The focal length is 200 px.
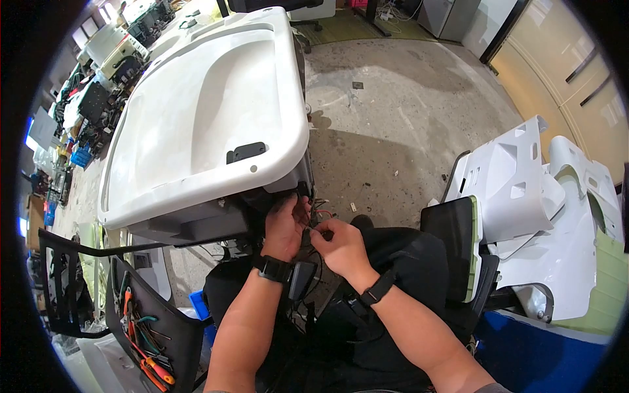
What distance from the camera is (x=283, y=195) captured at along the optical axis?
1.264 feet

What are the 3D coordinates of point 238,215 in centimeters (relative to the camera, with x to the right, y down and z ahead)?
(-18.8, 1.8, 38.9)

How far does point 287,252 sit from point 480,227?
593 mm

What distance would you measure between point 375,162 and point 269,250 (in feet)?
2.36

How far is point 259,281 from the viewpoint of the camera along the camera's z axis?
0.28 meters

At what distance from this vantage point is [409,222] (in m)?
0.85

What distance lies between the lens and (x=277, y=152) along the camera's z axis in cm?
19.4

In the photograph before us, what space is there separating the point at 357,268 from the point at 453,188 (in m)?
0.77

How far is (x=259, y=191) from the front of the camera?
0.32m

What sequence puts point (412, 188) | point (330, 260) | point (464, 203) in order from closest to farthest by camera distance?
point (330, 260) < point (464, 203) < point (412, 188)

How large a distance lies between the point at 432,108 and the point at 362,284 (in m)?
1.13

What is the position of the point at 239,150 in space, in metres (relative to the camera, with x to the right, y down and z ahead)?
(-0.106, -0.067, 0.219)

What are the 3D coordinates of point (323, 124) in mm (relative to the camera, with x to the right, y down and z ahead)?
(-25, -404, 934)

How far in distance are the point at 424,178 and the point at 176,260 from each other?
1.27m

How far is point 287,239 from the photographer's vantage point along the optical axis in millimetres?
325

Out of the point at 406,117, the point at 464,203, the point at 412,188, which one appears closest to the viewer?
the point at 464,203

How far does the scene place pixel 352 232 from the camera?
0.32m

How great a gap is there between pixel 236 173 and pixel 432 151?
1.00 metres

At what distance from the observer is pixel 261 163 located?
0.19 m

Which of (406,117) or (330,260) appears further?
(406,117)

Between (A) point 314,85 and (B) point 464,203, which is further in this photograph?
(A) point 314,85

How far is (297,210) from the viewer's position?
39.3cm

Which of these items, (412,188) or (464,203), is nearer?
(464,203)
